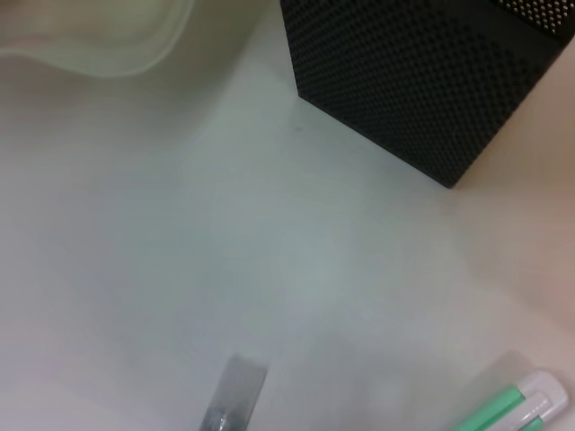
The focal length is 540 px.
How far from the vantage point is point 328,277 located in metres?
0.201

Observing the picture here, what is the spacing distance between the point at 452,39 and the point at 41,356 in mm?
179

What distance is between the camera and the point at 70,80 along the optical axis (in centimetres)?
22.4

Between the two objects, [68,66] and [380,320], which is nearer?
[380,320]

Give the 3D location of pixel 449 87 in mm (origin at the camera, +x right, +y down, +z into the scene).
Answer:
(39, -33, 138)

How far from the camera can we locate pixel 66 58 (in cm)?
22.6

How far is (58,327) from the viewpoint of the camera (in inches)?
8.11

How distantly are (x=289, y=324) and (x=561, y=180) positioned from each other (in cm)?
11.3

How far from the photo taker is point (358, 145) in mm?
210

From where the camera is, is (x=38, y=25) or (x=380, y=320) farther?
(x=38, y=25)

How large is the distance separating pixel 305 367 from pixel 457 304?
59mm

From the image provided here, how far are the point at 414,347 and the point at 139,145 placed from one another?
0.130 metres

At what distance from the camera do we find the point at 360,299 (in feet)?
0.653

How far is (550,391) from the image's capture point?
0.187 m

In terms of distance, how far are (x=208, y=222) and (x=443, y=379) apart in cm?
10.3

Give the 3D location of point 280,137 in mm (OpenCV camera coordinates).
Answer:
(-5, -31, 213)

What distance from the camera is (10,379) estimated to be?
0.669 feet

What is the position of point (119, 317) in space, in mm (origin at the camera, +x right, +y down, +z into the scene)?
(-65, 38, 205)

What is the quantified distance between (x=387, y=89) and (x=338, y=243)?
0.213ft

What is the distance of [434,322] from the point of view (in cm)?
19.6
